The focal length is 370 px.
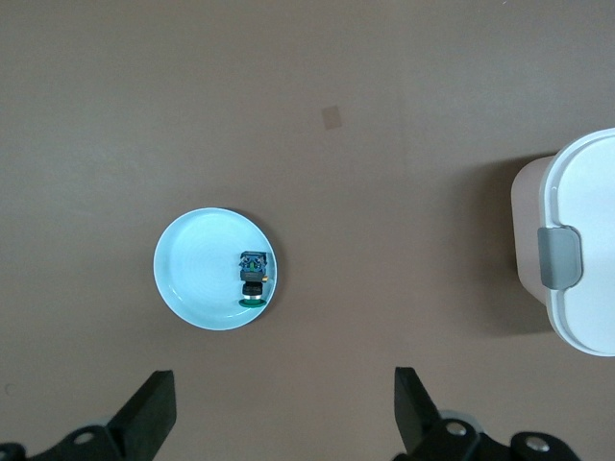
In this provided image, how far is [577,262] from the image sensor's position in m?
0.371

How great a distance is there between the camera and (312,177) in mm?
531

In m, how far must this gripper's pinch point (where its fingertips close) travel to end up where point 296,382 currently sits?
0.453

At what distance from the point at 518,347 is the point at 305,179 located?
15.86 inches

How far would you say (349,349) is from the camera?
1.867 feet

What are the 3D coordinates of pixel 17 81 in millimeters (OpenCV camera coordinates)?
(-427, -224, 539)

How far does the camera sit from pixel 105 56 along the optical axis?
52.4 centimetres

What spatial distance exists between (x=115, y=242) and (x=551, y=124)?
0.647 m

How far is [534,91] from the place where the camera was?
0.493 m

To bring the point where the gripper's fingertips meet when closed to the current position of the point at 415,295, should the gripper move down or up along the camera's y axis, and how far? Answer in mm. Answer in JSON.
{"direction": "down", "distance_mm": 27}

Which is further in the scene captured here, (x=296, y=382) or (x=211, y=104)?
(x=296, y=382)

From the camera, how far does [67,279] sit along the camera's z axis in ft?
1.910

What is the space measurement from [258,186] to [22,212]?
0.372 m

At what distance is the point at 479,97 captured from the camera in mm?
499

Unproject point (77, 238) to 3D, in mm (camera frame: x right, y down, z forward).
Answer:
(-360, 6, 570)

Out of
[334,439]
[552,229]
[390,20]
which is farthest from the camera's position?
[334,439]

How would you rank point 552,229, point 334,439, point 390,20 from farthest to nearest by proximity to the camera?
1. point 334,439
2. point 390,20
3. point 552,229

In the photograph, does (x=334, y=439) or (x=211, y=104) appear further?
(x=334, y=439)

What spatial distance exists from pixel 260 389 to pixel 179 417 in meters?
0.149

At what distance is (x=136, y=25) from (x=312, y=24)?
0.246m

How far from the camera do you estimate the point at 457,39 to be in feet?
1.607

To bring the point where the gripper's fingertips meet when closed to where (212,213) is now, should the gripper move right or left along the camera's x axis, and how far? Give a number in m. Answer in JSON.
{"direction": "left", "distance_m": 0.132}

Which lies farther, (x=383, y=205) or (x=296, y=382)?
(x=296, y=382)

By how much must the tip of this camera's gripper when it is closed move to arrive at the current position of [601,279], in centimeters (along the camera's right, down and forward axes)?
(30.3, -1.8, 20.8)

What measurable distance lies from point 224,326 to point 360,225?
0.831 ft

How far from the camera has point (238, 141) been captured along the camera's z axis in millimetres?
530

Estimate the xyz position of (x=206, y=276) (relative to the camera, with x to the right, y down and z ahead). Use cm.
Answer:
(-15.8, 6.3, 56.3)
